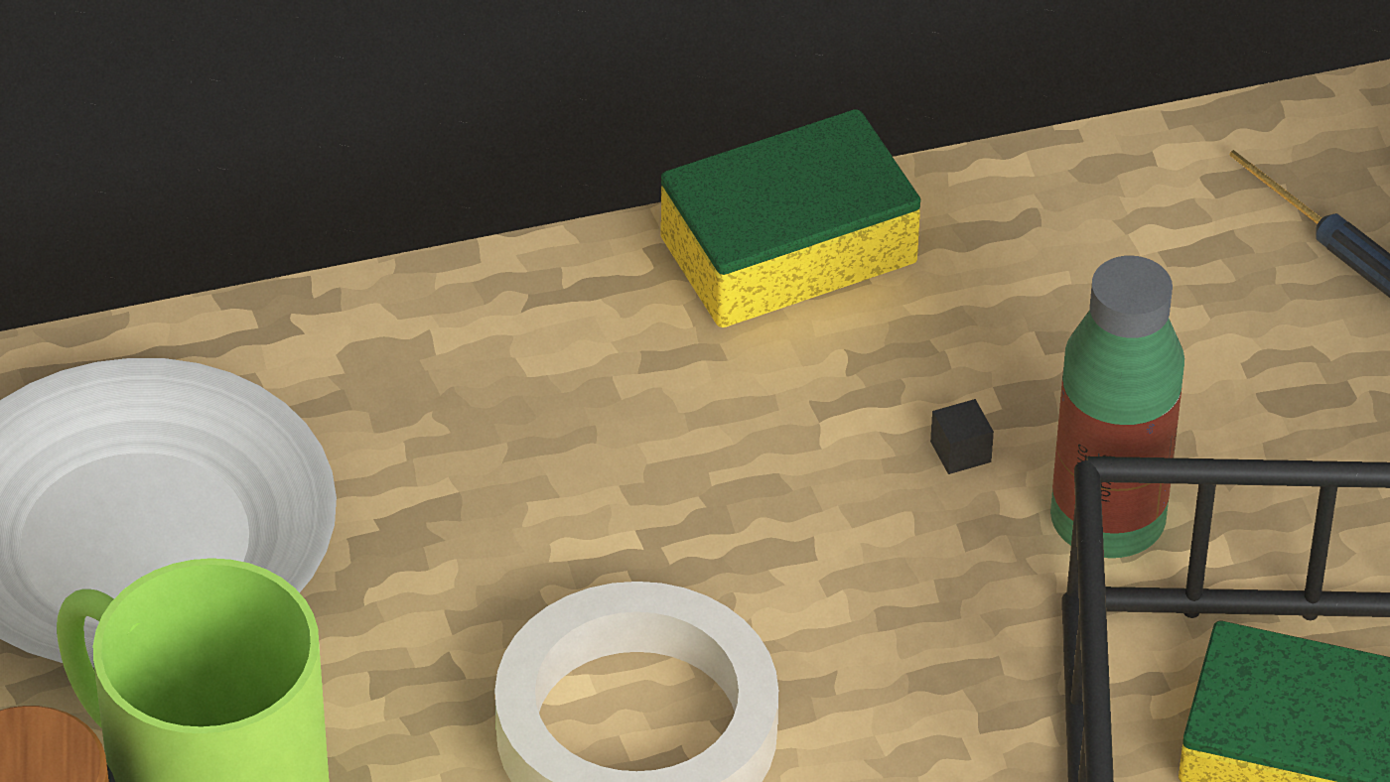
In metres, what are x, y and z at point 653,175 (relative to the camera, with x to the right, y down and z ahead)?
(-0.018, -0.097, 2.332)

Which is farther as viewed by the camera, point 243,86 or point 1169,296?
point 243,86

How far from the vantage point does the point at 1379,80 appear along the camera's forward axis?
219.1cm

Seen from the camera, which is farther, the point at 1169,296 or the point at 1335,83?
the point at 1335,83

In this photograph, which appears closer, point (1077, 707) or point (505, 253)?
point (1077, 707)

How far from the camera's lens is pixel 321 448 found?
202.1 centimetres

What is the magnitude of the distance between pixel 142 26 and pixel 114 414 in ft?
0.691

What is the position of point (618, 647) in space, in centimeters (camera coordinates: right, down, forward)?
(-2.9, 9.8, 197.9)

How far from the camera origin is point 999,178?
7.058ft

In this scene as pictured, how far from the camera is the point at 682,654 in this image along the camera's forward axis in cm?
197.6

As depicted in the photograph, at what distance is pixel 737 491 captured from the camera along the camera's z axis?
6.680ft

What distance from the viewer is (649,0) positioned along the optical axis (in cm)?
225.0

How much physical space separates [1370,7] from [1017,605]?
49.8 cm

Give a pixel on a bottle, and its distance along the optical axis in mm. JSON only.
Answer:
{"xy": [1120, 400], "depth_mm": 1947}

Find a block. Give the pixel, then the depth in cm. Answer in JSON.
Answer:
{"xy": [961, 436], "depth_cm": 203.2}

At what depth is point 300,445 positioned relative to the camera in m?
2.024

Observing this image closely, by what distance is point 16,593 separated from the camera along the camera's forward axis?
1.987m

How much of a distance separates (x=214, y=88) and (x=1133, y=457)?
19.25 inches

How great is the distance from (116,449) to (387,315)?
0.129m
